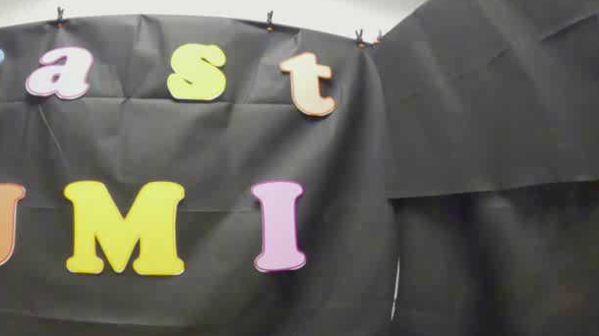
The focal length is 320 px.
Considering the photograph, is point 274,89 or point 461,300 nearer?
point 461,300

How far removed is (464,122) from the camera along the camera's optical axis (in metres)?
0.889

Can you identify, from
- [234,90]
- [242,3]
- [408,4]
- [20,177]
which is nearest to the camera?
[20,177]

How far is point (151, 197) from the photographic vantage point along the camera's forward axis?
829mm

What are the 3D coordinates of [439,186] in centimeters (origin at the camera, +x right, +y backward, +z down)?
(44.9, -93.5, 5.1)

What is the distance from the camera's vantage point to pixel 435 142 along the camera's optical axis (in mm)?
983

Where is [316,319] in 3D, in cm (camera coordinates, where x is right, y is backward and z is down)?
(8.0, -92.6, 55.3)

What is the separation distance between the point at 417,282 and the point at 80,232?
104.6 centimetres

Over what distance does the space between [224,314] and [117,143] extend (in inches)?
26.44

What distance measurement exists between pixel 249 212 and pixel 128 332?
560mm

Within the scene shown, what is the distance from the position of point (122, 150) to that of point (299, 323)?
833 millimetres

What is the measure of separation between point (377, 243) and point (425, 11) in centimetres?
104.2

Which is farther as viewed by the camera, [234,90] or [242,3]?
[242,3]

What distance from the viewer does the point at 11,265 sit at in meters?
0.579

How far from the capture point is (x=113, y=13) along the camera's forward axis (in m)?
0.926

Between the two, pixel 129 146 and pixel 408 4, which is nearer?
pixel 129 146

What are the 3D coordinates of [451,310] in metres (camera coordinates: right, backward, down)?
(0.479, -0.764, 0.445)

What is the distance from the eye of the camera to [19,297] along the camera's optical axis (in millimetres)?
563

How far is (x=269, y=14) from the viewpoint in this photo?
1.196 meters

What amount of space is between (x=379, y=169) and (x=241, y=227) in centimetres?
55.2

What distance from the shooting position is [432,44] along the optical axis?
40.16 inches

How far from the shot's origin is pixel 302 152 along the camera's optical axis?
105.7cm

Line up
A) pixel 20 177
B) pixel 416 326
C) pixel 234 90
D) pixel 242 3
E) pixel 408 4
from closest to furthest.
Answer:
1. pixel 20 177
2. pixel 416 326
3. pixel 234 90
4. pixel 242 3
5. pixel 408 4
